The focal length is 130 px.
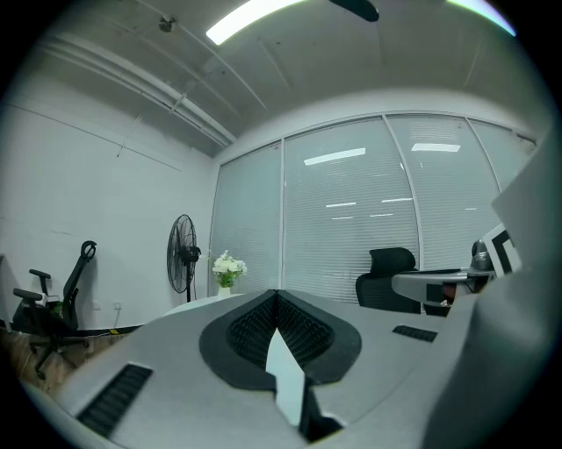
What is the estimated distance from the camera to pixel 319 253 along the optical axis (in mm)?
1040

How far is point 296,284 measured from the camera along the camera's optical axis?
3.539ft

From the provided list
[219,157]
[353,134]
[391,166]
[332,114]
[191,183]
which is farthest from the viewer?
[219,157]

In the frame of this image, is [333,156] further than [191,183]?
No

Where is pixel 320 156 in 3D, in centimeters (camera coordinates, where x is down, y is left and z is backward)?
(-66.0, -39.2, -116.5)

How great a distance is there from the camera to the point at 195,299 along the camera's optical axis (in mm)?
1485

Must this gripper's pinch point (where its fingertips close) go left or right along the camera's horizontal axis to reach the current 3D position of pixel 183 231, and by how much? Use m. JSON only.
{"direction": "left", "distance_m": 1.104}

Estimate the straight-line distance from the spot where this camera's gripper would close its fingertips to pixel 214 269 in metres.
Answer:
0.559

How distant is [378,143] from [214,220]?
208.8 cm

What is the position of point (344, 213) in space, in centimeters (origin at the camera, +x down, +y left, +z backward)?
(-9.1, -51.4, -99.5)

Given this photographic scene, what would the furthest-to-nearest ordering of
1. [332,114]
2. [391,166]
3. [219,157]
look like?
[219,157] → [332,114] → [391,166]

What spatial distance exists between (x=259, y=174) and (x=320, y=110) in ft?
3.522

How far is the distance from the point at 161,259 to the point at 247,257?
1.110 m

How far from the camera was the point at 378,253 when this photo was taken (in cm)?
71.0

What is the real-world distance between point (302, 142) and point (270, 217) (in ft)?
2.930

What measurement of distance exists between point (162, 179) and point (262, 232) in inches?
60.09

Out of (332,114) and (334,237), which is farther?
(332,114)

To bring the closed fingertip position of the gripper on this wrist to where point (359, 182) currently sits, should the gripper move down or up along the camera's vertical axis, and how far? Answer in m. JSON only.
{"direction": "up", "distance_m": 0.399}

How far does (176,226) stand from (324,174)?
1.681 m

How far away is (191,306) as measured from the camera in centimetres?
67.0

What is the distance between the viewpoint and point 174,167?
1486 millimetres

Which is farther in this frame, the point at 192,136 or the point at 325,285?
the point at 192,136

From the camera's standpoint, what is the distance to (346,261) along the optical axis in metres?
0.929

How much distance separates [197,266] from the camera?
158.5cm

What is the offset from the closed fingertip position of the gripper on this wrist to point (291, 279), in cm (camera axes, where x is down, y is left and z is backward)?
(42.4, -9.5, -99.7)

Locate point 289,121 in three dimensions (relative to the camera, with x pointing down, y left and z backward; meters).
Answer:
(-1.292, -0.114, -1.405)

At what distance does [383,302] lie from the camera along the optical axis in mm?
611
